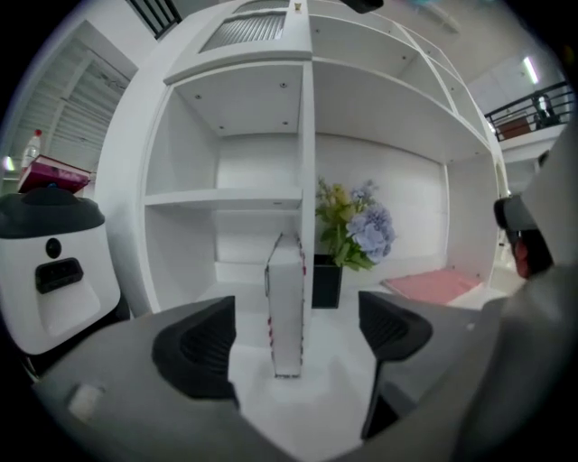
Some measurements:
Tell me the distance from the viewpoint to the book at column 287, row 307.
Estimated at 13.1cm.
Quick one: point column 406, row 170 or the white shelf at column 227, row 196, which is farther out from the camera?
Point column 406, row 170, by depth.
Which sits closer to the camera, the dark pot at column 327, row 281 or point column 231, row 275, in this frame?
The dark pot at column 327, row 281 is closest.
